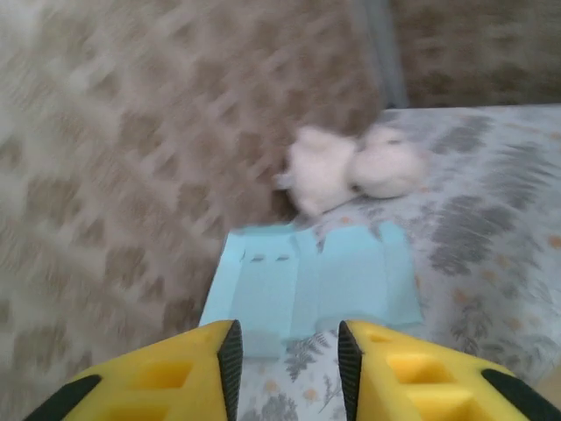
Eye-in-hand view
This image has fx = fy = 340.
- Please report the distance between the lens and pixel (x=195, y=145).
- 546 mm
- the depth at pixel (x=142, y=49)?
- 465 mm
- In this picture, how far from the camera is pixel (x=536, y=283)?
- 398 mm
- depth from camera for pixel (x=328, y=339)
- 459 mm
- How far into the scene is pixel (x=144, y=356), counting from the camera?
- 71 mm
